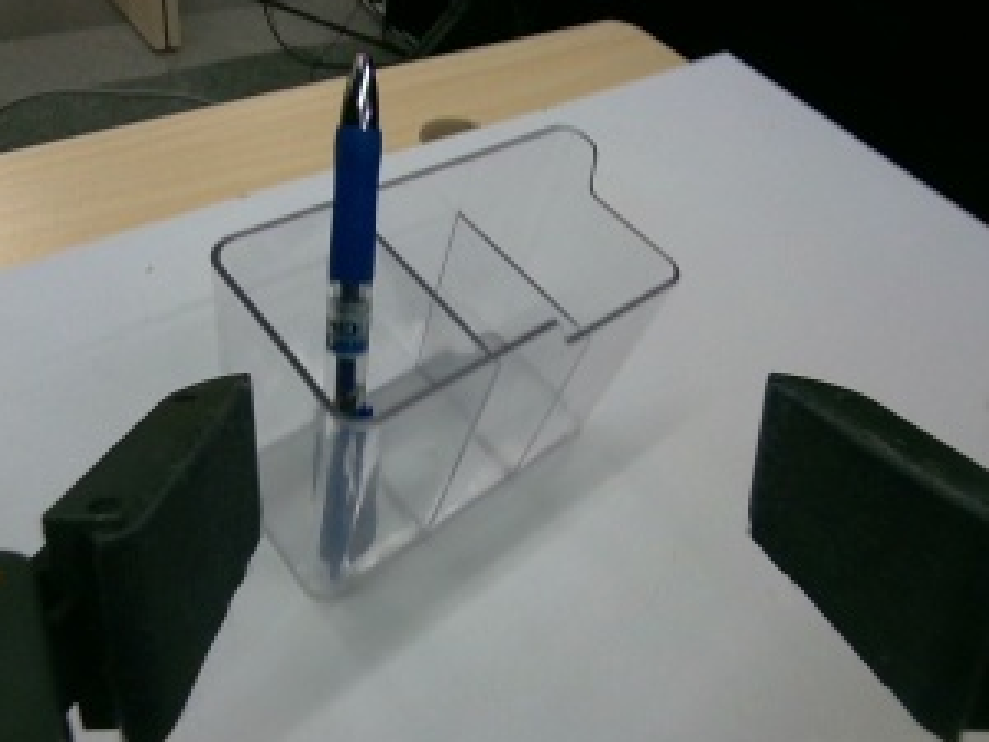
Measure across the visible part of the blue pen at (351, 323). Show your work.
True span: about 13.3 cm
Endpoints: (347, 562), (356, 58)
Span in the image = sqrt((356 - 347)^2 + (562 - 58)^2) = 504 px
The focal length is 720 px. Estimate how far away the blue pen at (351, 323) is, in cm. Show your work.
Distance = focal length * true span / span in the image = 720 * 13.3 / 504 = 19.0 cm
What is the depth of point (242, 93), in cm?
155.6
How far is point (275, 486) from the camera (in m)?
0.20
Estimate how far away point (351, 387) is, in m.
0.20
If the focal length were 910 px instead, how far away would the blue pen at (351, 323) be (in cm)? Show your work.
Distance = focal length * true span / span in the image = 910 * 13.3 / 504 = 24.0 cm
